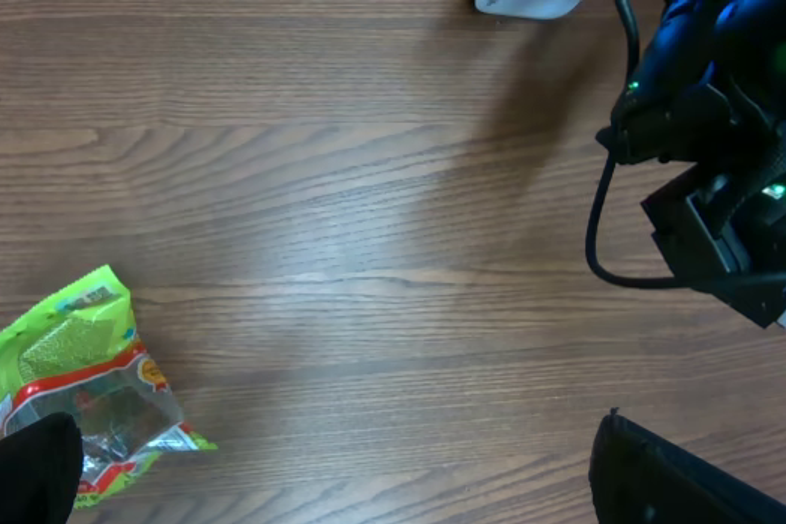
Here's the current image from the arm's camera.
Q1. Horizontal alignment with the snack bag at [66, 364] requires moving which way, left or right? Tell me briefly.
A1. The answer is left.

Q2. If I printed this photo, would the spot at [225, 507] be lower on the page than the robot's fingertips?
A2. Yep.

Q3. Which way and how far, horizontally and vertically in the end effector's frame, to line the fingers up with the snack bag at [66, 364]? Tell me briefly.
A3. Shift 6.6 in left and 4.6 in down.

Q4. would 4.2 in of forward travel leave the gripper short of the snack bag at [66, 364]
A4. yep

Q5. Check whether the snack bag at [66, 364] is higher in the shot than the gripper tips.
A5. Yep.

